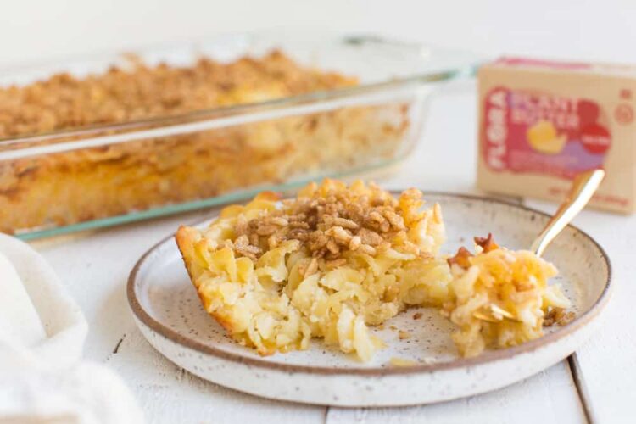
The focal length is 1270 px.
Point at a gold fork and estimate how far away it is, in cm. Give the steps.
Position in the image: (552, 231)
Opposite edges: (488, 320), (598, 170)
Size in the image = √((598 − 488)² + (320 − 170)²) = 186 px
Physical size ≈ 9.3 cm
Depth = focal length × physical size ÷ size in the image = 1270 × 9.3 ÷ 186 = 63.5 cm
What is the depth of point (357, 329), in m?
0.54
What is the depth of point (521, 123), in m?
0.74
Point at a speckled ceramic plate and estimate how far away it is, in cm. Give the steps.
Position in the image: (426, 339)
Opposite edges: (155, 346), (606, 298)
Size in the image = √((606 − 155)² + (346 − 298)²) = 454 px
Physical size ≈ 19.2 cm
Depth = focal length × physical size ÷ size in the image = 1270 × 19.2 ÷ 454 = 53.7 cm
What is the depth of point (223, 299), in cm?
54.8
